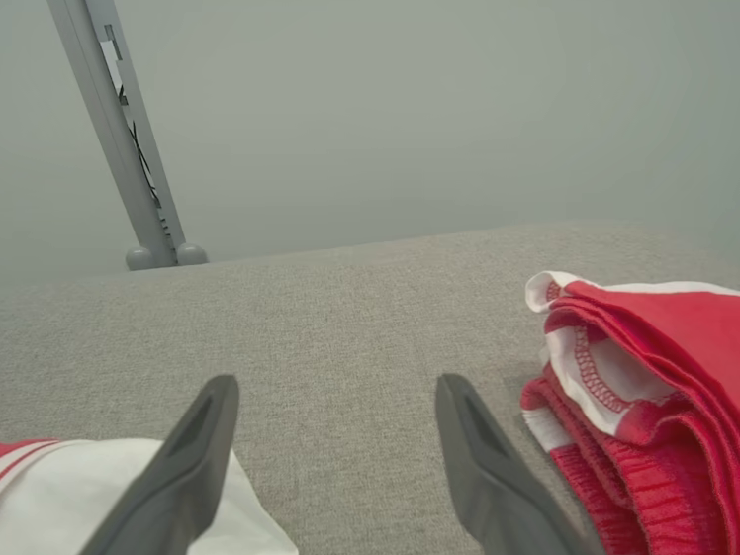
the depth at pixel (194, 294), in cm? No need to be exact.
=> ~32 centimetres.
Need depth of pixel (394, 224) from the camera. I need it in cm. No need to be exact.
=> ~70 centimetres.
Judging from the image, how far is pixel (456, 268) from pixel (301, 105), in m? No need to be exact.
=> ~0.36 metres.
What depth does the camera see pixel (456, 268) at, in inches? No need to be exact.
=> ~13 inches.
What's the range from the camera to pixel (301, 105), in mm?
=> ~605 millimetres.
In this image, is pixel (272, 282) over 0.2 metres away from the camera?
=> Yep.
